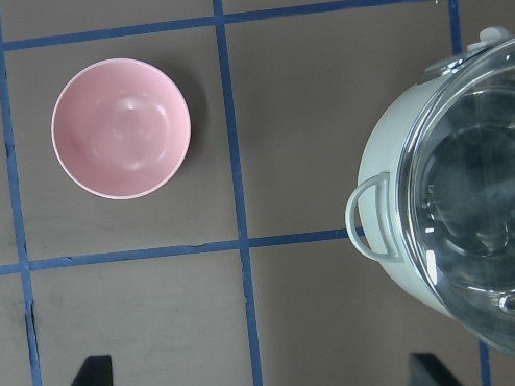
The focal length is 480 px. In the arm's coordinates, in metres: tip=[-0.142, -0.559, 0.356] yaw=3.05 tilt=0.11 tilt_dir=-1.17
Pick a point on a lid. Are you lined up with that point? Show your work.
Lid: pixel (474, 167)
Spot straight below the gripper: (248, 242)
Error right in the image ≈ 0.213 m
Error up in the image ≈ 0.076 m
Image right, in the arm's axes = (cos(yaw), sin(yaw)) = (cos(3.05), sin(3.05)) = (-0.996, 0.091)
Image up, in the arm's axes = (-sin(yaw), cos(yaw)) = (-0.091, -0.996)
Move = error right · image right + error up · image up = 0.213 · (-0.996, 0.091) + 0.076 · (-0.091, -0.996) = (-0.219, -0.056) m
Target = tip + move = (-0.142, -0.559) + (-0.219, -0.056) = (-0.361, -0.615) m
Length of the move = √((-0.219)² + (-0.056)²) = 0.226 m
Lined up (within 0.02 m)? 0.226 ≥ 0.02, so no
